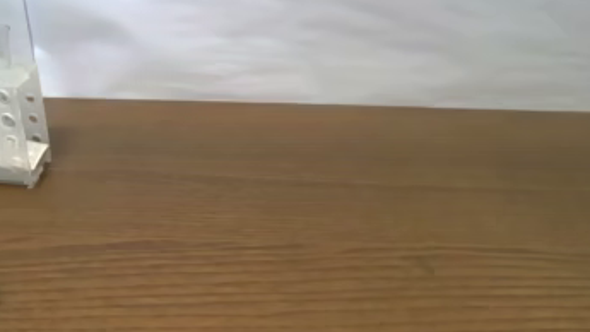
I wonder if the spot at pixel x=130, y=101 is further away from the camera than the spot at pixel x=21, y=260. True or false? True.
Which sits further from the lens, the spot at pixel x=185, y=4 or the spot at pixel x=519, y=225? spot at pixel x=185, y=4
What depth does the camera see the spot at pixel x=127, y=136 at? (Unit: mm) 539
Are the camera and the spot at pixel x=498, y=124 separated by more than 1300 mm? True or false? False.
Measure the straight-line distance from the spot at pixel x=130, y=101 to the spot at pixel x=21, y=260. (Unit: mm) 284
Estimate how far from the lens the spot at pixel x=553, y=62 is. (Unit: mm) 657
